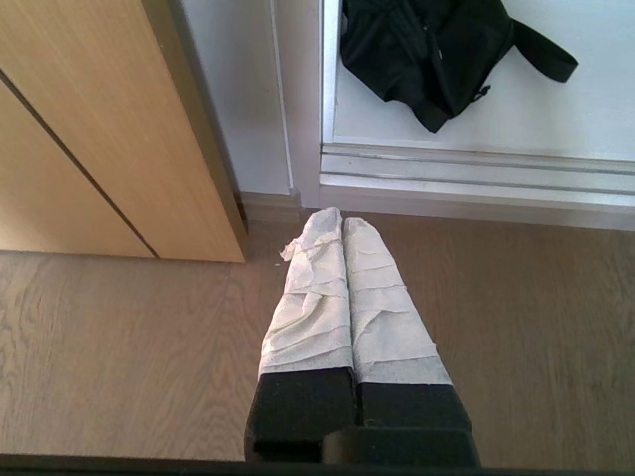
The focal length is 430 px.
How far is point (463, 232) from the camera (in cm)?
76.1
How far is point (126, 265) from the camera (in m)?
0.750
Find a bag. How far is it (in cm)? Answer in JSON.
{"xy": [424, 47], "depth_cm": 70.6}
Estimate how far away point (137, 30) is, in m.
0.315
